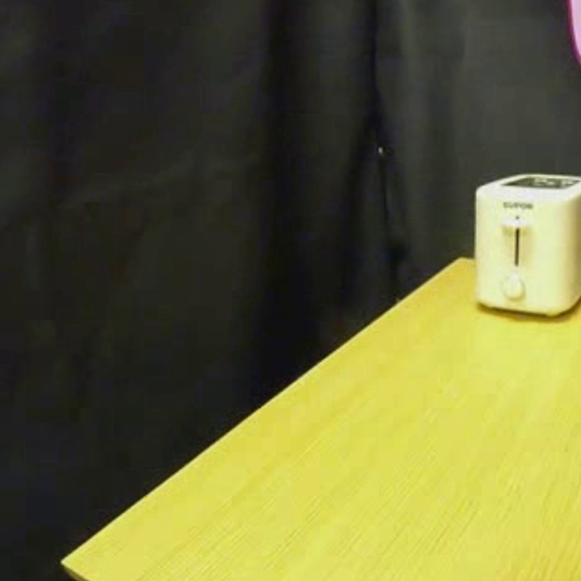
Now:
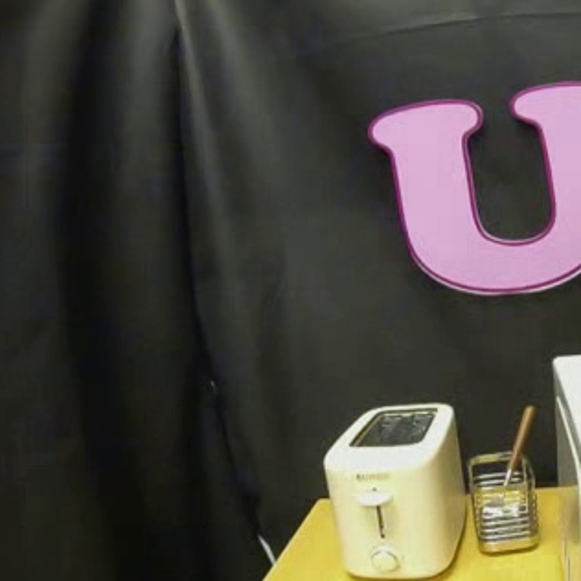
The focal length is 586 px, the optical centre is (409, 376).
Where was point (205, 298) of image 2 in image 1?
[387, 76]
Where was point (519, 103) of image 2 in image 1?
out of view
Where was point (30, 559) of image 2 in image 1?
[197, 257]
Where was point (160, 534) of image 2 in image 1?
[313, 268]
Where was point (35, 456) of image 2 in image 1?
[222, 172]
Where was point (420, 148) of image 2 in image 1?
out of view
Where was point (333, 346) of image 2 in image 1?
[497, 127]
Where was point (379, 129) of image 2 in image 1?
out of view
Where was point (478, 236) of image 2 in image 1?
out of view
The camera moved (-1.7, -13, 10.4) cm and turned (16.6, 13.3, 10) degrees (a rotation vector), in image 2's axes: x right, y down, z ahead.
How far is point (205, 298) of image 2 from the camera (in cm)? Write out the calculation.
Match in image 1: (387, 76)
Lens distortion: too large to triangulate
Estimated depth: about 77.5 cm
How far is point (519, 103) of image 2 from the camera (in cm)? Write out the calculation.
Match in image 1: out of view, so can't triangulate
Estimated depth: about 64.8 cm
